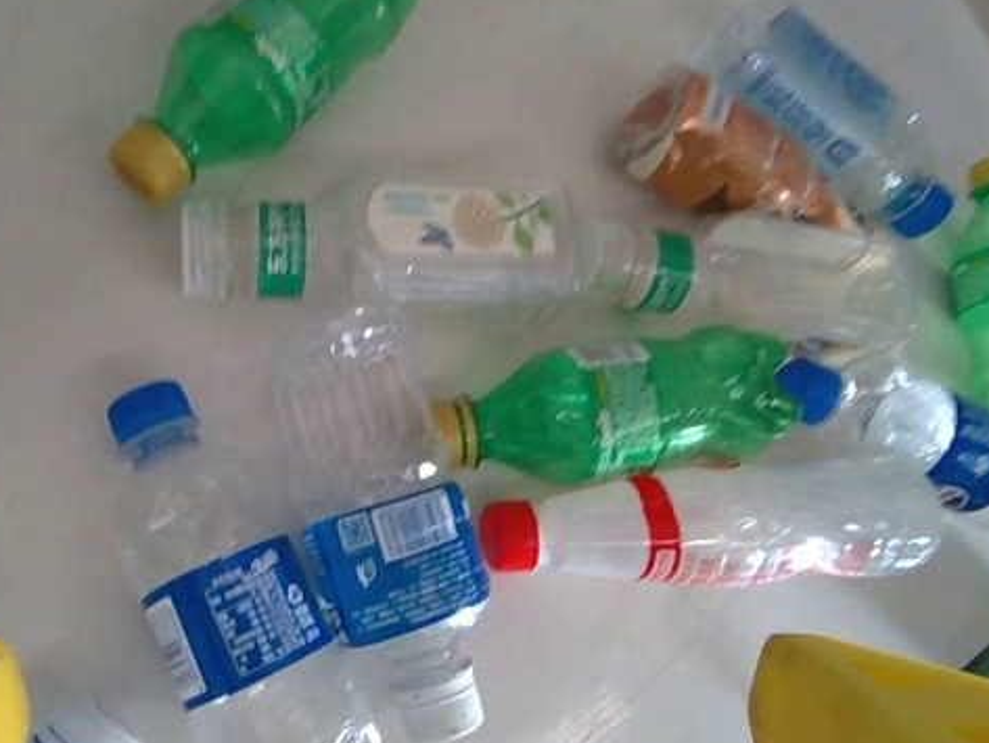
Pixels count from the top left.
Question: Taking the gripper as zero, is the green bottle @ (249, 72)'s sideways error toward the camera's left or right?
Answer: Left.

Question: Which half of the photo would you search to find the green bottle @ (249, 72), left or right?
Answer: Left.

